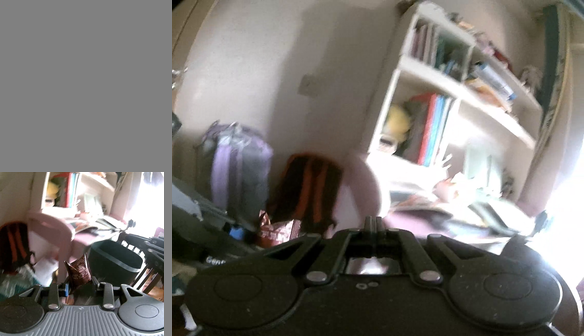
Between the white bookshelf @ (450, 85) and the purple bag @ (239, 165), what's closest to the camera? Answer: the purple bag
Which is closer to the camera if you compare the spot at (428, 220) and the spot at (255, 62)? Answer: the spot at (428, 220)
How far would I have to move to get from the white bookshelf @ (450, 85) to the purple bag @ (239, 165) in a straight line? Answer: 86.7 centimeters
What is the true 3D distance from the spot at (285, 184) to the spot at (444, 181)? Answer: 63.6 centimeters
The spot at (285, 184) and the spot at (398, 211): which of them is farther from the lens? Answer: the spot at (285, 184)
How far is the spot at (506, 61) from where the picture was taken? Answer: 78.8 centimeters
